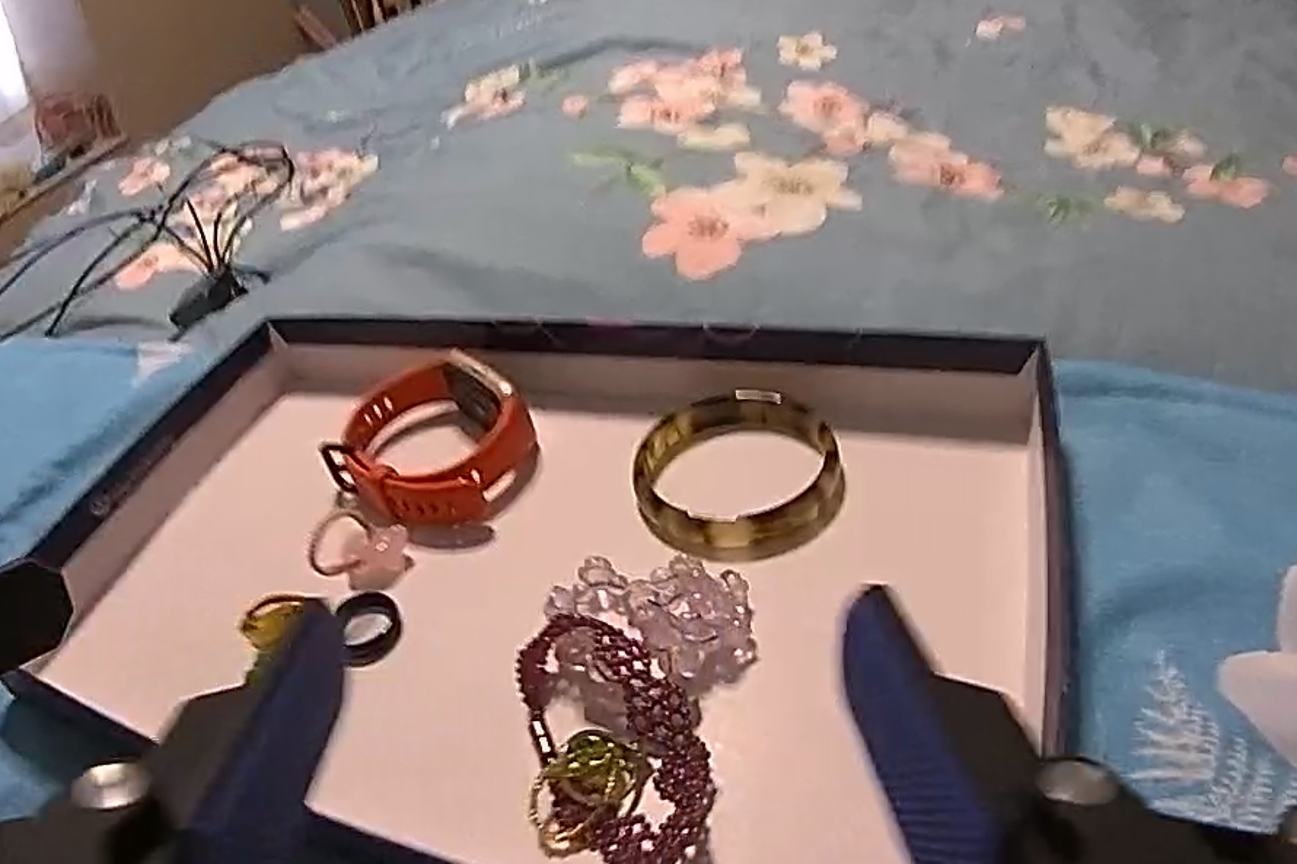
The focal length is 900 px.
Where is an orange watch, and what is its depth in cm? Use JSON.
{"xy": [435, 499], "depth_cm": 26.9}
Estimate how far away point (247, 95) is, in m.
1.273
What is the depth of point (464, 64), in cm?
105.0
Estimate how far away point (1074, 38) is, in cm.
87.0
